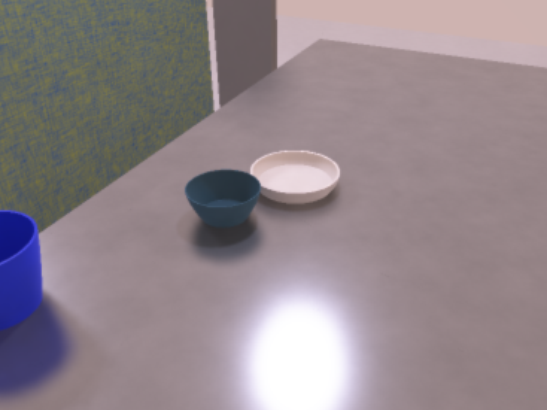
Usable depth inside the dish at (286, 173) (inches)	0.7
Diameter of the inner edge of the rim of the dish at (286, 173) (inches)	4.5
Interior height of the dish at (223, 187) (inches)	1.4
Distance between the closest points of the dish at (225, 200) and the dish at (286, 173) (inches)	0.6
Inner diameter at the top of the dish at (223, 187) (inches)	3.5
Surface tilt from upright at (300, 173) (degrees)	90
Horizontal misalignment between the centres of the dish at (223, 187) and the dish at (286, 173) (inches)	4.6
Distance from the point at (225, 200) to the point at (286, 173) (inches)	4.2
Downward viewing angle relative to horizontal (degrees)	32
